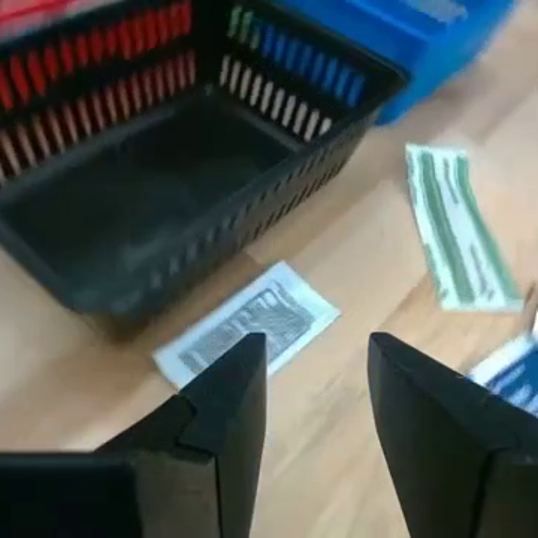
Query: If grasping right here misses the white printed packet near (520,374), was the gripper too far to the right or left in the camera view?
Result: left
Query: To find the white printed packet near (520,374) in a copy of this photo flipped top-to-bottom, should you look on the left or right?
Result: right
